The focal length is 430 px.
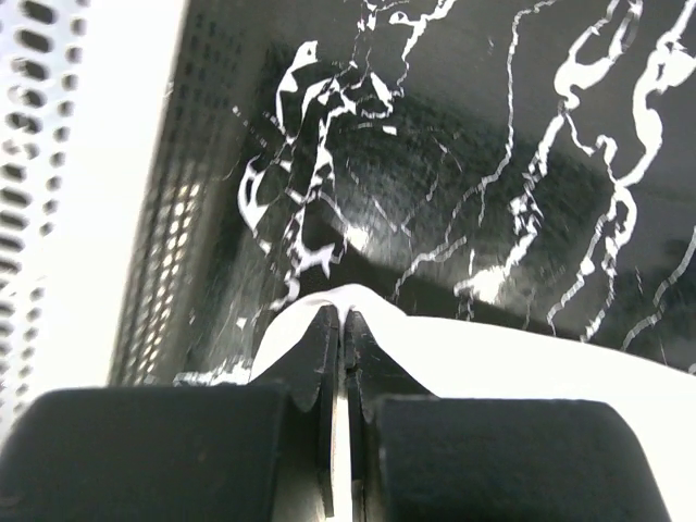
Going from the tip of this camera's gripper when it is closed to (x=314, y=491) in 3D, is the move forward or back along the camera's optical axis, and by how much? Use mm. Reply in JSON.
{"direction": "back", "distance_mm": 88}

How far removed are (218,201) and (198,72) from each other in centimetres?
5.0

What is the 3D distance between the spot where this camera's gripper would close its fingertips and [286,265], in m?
0.054

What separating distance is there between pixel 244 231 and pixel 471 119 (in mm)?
110

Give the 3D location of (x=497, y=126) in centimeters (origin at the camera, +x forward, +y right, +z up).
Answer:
(18.5, 6.5, 6.1)

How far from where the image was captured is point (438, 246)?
200 mm

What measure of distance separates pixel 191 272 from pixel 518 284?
0.513 feet

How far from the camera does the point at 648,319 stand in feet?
0.761

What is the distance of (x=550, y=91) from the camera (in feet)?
0.604

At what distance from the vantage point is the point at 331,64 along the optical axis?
16.8 centimetres

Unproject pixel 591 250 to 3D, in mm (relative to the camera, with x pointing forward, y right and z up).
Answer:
(212, 122, 7)

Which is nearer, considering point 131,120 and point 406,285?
point 131,120

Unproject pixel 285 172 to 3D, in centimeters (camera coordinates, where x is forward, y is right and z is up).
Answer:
(17.9, -2.7, 3.9)

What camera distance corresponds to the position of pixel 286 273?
193 millimetres

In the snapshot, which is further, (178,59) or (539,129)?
(539,129)

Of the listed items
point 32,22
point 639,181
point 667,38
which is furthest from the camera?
point 639,181

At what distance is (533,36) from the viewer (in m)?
0.175

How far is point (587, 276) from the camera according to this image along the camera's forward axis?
0.217 m

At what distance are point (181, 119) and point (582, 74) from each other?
0.561 ft

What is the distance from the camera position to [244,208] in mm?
181

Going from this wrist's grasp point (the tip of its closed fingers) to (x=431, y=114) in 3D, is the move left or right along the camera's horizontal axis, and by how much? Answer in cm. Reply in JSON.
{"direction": "right", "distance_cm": 3.7}

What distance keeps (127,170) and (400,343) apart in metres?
0.142

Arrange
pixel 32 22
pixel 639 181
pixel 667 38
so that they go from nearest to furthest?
pixel 32 22 < pixel 667 38 < pixel 639 181

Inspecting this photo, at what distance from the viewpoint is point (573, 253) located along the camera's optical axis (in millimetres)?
212

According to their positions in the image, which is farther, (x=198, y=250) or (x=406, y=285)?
(x=406, y=285)

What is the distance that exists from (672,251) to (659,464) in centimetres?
14.6

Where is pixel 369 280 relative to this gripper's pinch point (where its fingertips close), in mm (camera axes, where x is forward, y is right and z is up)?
(51, 11, 12)
